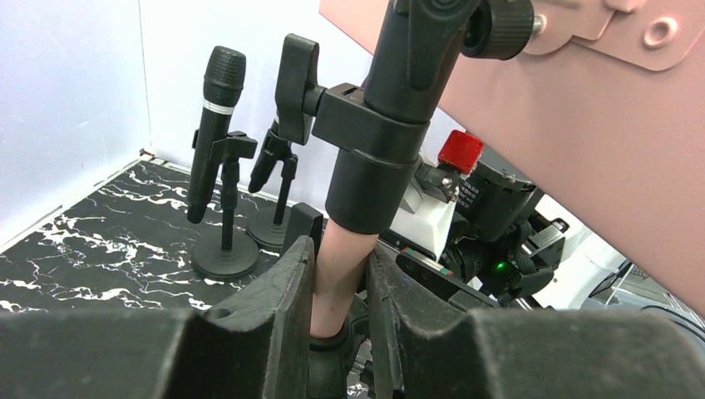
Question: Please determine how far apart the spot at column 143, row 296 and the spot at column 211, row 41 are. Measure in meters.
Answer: 0.468m

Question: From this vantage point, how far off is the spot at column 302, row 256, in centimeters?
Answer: Approximately 12.0cm.

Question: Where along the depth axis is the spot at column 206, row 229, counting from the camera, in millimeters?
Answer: Depth: 647mm.

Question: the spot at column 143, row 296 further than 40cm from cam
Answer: yes

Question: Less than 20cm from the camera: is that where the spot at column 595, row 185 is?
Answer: yes

